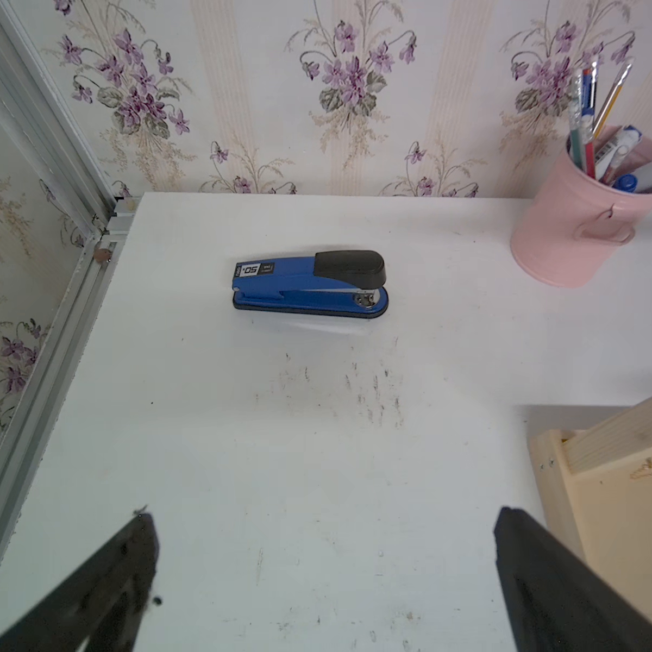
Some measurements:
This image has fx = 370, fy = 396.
Taking its longest dimension, the stapler measures about 14.2 cm.
The width across the stapler works out to 5.4 cm.
The stapler is at a depth of 33.4 cm.
Along the camera's viewing axis, the pink pen cup is 31.9 cm out.
